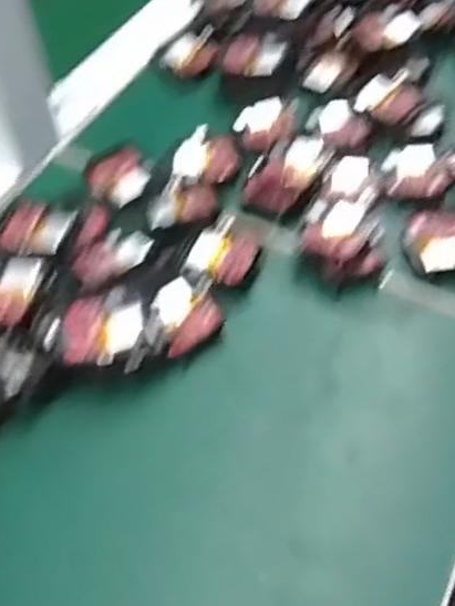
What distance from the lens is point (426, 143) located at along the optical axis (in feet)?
1.406

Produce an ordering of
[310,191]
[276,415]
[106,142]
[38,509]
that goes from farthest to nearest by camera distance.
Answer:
[106,142]
[310,191]
[276,415]
[38,509]

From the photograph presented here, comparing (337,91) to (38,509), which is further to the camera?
(337,91)

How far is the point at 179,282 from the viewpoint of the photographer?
376 millimetres

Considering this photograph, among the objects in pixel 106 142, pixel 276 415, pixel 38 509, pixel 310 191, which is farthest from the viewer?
pixel 106 142

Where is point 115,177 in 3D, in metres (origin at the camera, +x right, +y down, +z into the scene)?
(-0.066, -0.075, 0.422)

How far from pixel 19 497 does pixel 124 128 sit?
238 mm

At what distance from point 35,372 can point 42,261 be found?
7.1cm

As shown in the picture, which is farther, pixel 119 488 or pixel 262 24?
pixel 262 24

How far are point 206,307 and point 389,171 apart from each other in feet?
0.469

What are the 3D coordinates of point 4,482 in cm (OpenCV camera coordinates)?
(-9.8, 7.9, 32.3)

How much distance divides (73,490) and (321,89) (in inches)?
11.88

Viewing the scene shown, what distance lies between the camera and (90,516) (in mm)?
328

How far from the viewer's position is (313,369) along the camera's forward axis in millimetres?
363

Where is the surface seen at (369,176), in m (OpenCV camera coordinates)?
(0.083, -0.075, 0.417)

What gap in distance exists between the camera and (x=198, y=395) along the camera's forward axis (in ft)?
1.177

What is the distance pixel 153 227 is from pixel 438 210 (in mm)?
163

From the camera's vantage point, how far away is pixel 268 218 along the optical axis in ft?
1.325

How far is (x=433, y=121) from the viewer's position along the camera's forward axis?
44.1 cm

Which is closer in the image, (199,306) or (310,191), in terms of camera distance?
(199,306)

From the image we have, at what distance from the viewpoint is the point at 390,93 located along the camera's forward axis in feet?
1.479

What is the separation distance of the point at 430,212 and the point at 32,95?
24.0 cm

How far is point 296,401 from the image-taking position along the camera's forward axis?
1.176 ft
